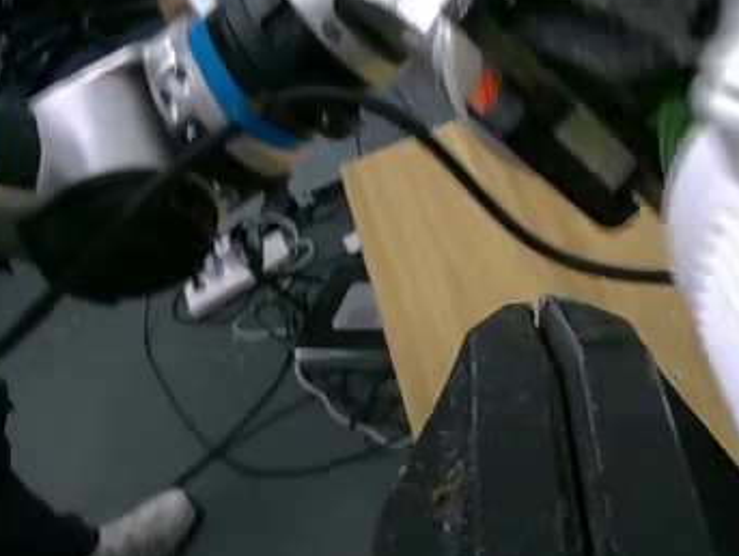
(1) distance from camera to point [82, 169]? Measure in inches.
Solution: around 11.8 inches
(2) Tell me how far into the scene point [727, 464] sits, measured from the camera. Measure in inches.
Solution: around 2.6 inches
(3) Depth to point [347, 24], please. Measure in inches.
Solution: around 10.7 inches
(4) From where this photo was taken, how far away is point [89, 106]? Measure in inches.
Solution: around 12.2 inches
(5) If I'm looking through this camera, how far away is point [720, 475]? Measure in inches.
Solution: around 2.5 inches
